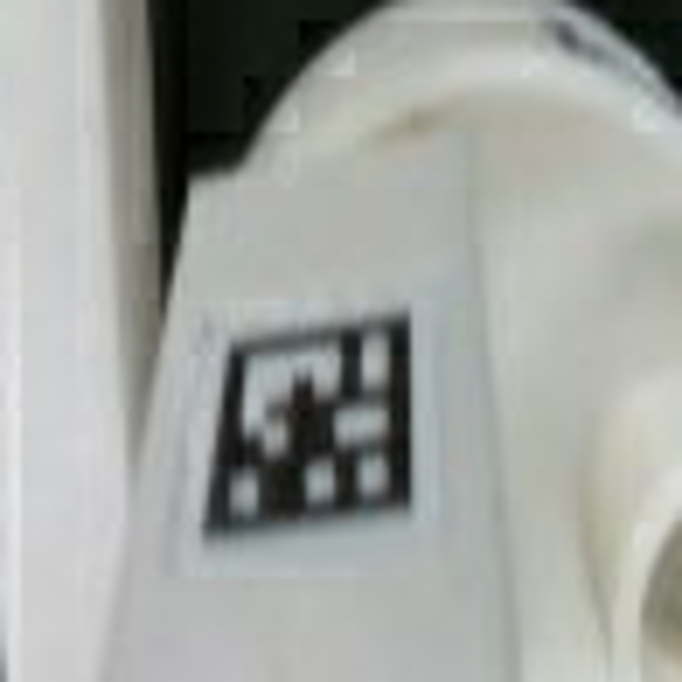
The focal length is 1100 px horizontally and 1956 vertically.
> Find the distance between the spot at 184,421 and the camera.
113 millimeters
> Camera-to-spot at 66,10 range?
145 millimeters
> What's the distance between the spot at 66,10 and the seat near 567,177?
75 millimeters
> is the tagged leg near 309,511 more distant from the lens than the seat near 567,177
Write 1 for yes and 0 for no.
0
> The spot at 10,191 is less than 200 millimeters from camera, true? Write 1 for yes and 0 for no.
1
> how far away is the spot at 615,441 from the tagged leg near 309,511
80 millimeters
